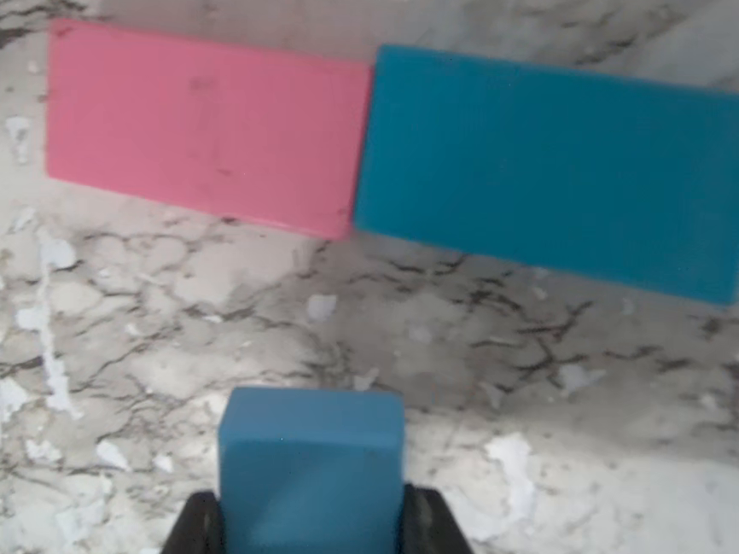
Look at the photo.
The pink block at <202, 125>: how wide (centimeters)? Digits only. 2.8
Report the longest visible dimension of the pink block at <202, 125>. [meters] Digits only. 0.059
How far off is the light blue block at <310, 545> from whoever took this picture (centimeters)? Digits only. 9.1
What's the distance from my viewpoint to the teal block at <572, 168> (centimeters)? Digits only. 8.9
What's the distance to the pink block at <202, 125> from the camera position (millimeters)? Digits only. 102
